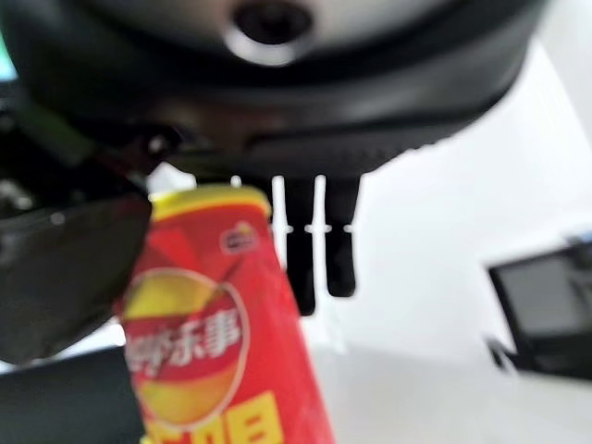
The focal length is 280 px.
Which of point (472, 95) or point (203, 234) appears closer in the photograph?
point (472, 95)

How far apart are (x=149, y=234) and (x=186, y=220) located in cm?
1.1

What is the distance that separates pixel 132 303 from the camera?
0.080 m

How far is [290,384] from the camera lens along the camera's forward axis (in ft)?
0.267

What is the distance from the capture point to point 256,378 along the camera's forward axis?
0.076 metres

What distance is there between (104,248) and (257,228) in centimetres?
4.0

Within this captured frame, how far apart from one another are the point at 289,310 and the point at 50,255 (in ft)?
0.206

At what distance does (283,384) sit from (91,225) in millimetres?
64

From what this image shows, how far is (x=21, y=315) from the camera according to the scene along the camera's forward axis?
65 millimetres

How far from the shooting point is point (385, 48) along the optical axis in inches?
1.69

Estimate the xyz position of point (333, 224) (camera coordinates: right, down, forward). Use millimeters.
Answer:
(18, -3, 132)

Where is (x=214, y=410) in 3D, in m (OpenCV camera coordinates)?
(-0.021, 0.047, 0.073)

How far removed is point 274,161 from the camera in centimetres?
7.1

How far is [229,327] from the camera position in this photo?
0.250ft

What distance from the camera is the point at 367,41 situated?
0.042 m

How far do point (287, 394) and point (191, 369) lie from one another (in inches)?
1.09

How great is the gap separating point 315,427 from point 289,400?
1.5 centimetres

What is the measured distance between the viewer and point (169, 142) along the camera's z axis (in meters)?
0.061

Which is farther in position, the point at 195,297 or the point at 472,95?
the point at 195,297

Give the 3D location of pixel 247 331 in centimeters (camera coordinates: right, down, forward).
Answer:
(-1.3, 2.8, 7.7)

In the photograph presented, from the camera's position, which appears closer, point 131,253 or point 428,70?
point 428,70
